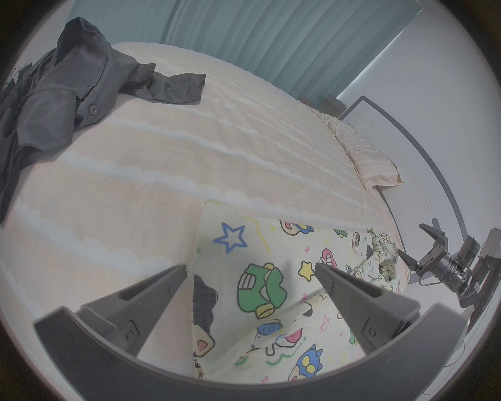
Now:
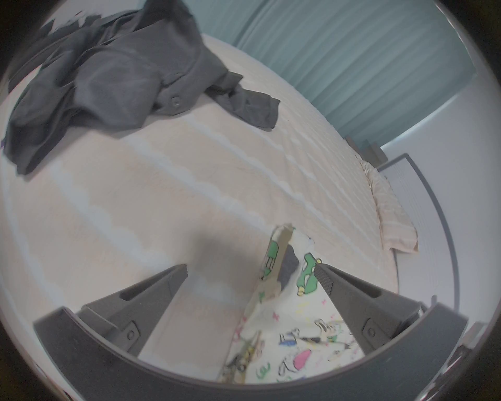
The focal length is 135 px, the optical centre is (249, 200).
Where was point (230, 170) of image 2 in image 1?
[152, 147]
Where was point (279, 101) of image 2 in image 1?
[204, 75]
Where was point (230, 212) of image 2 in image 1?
[154, 183]
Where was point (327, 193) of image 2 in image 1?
[277, 144]
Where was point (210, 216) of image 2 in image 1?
[134, 193]
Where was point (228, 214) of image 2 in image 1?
[152, 185]
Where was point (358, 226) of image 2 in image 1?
[326, 171]
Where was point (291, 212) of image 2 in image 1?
[229, 168]
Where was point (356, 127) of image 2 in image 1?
[306, 84]
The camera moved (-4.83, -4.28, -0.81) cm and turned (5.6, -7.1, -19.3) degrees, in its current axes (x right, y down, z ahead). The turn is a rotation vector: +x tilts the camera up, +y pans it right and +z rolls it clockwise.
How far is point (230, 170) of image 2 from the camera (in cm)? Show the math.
Same point in image 1: (152, 147)
Lens distortion: too large to triangulate
Depth ≈ 15.4 cm
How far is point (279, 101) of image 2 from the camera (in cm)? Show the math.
Same point in image 1: (204, 75)
Lens distortion: too large to triangulate
Depth ≈ 27.0 cm
